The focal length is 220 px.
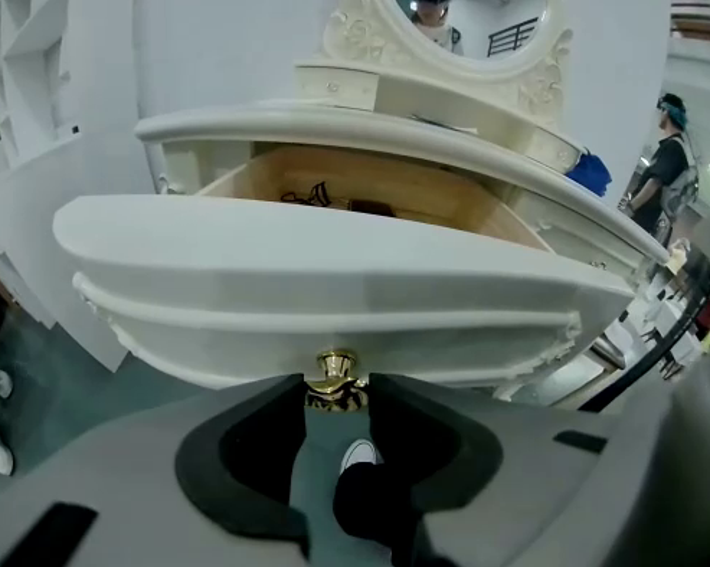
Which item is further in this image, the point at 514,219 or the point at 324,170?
the point at 324,170

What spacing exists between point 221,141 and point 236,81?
478mm

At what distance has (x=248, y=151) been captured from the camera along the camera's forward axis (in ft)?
0.694

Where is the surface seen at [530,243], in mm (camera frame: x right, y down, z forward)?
(177, -37, 186)

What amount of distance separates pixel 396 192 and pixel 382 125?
13.0cm

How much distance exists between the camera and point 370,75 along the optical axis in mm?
325

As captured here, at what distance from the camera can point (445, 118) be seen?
0.453m

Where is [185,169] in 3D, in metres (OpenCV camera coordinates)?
(-0.217, -0.146, 0.211)

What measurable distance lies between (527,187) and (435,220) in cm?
13.8

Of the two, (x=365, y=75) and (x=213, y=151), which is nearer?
(x=213, y=151)

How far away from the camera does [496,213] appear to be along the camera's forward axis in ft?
0.783

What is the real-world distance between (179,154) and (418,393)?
33.4 centimetres

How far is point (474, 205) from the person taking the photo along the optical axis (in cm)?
27.6

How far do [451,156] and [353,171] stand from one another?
13.1cm

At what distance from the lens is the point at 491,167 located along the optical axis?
193mm

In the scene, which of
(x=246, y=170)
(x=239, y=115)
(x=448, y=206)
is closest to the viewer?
(x=239, y=115)

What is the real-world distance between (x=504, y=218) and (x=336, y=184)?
220 mm

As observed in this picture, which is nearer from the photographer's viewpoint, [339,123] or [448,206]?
[339,123]

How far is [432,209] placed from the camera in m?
0.313

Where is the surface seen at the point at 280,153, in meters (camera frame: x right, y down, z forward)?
(-0.095, -0.169, 0.244)

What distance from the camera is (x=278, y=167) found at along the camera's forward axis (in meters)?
0.256

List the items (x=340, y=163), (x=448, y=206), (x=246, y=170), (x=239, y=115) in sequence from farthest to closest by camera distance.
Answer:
(x=448, y=206) > (x=340, y=163) > (x=246, y=170) > (x=239, y=115)

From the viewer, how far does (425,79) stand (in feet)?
1.078
